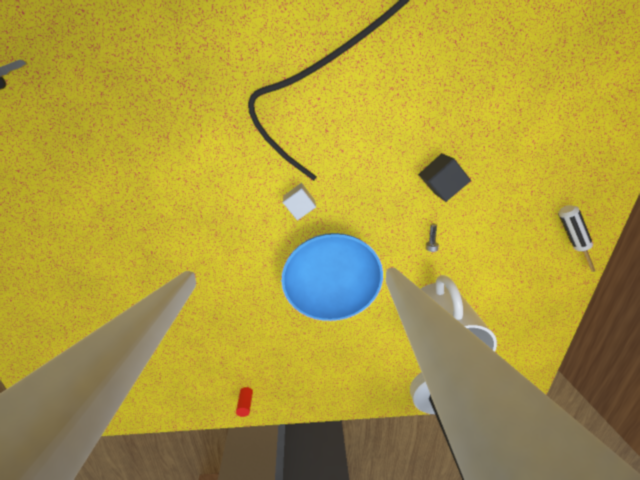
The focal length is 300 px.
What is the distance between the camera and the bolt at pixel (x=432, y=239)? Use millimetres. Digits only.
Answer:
360
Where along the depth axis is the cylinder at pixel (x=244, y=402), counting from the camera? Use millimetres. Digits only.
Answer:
439
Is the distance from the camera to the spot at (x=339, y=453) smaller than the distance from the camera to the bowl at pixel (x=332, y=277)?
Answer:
no
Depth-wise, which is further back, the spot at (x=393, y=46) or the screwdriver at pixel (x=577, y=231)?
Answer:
screwdriver at pixel (x=577, y=231)
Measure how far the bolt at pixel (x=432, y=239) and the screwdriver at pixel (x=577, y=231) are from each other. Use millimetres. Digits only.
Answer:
171
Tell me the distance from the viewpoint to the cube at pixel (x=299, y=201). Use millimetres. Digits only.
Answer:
314
